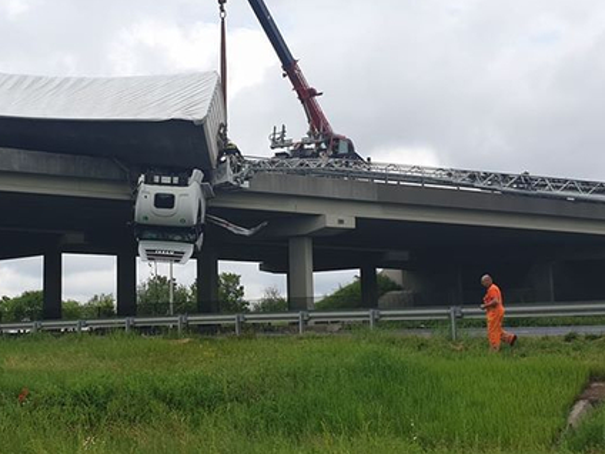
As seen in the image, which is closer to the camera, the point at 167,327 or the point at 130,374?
the point at 130,374

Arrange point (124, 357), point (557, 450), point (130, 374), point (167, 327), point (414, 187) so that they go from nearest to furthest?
point (557, 450)
point (130, 374)
point (124, 357)
point (167, 327)
point (414, 187)

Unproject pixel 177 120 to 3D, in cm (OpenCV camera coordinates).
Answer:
(-419, -357, 3169)

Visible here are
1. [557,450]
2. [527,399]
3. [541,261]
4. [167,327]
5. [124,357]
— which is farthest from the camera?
[541,261]

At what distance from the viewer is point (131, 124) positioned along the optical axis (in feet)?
106

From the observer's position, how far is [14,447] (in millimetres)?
8675

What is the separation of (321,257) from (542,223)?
1948 centimetres

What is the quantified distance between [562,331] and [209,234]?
25901 millimetres

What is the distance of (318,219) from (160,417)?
2981cm

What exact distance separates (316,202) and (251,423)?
2993 cm

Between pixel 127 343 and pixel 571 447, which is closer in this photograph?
pixel 571 447

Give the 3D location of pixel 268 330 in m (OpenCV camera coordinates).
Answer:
(-0.94, 2.89, 26.59)

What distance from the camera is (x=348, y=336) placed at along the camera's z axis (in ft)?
68.2

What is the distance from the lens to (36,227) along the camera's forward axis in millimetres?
43946

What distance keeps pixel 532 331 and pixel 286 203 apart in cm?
1927

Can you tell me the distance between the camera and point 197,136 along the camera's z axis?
32.9m

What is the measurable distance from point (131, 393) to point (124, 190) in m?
24.6

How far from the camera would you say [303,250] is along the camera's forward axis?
4189 cm

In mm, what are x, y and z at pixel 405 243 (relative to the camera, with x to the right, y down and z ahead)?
(5991, 959, 56519)

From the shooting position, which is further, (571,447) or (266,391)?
(266,391)

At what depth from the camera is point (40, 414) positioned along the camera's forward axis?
10424 mm

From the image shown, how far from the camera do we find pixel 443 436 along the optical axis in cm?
933

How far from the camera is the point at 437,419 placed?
999 cm
